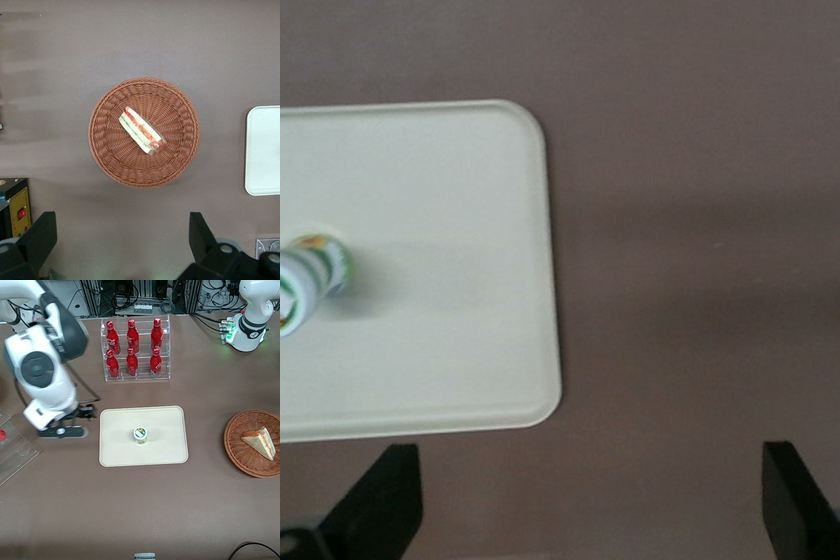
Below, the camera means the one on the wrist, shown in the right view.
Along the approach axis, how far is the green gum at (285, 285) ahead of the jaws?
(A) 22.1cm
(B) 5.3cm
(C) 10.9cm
A
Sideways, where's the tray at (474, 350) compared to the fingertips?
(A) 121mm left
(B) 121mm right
A
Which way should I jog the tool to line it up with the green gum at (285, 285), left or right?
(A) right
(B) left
B
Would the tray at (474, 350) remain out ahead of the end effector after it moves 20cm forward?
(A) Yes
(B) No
A
